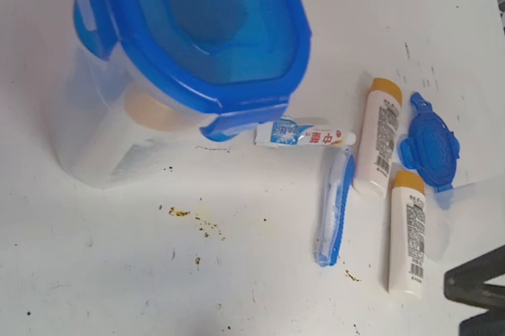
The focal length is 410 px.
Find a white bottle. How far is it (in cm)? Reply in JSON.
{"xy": [382, 106], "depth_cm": 40.9}
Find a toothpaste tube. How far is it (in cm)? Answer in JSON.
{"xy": [277, 133], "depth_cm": 33.9}
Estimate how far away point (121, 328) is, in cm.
24.5
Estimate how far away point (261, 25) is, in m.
0.16
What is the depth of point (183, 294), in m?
0.27
